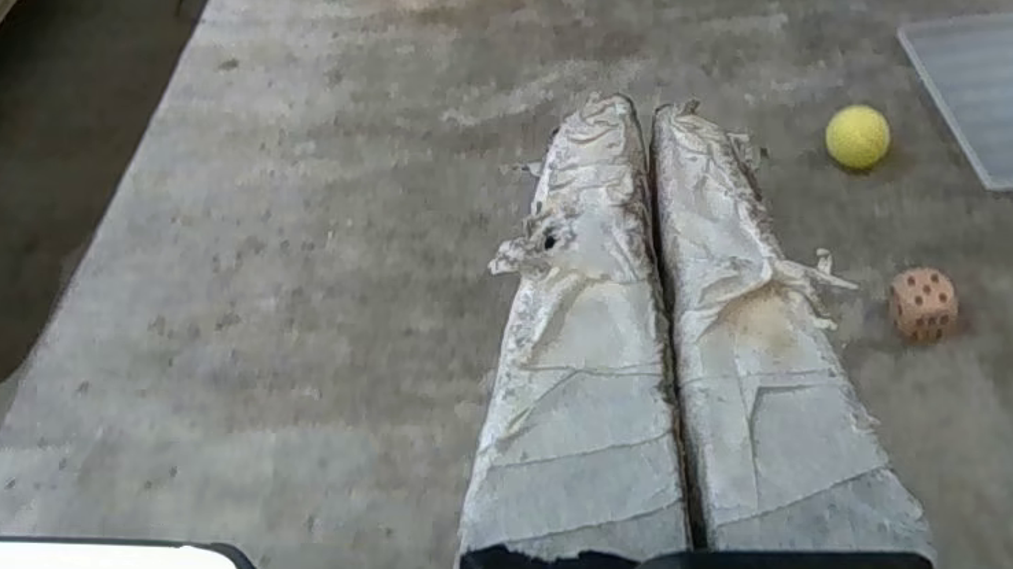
[request] Viewed in portrait after an anticlockwise quarter-turn, does the beige-pink die at [924, 303] lie toward the bottom or top?
[reply] Top.
[request] Suppose the tennis ball gets flicked horizontally so it crosses the whole picture before leaving. Does it go left or right?
[reply] Left.
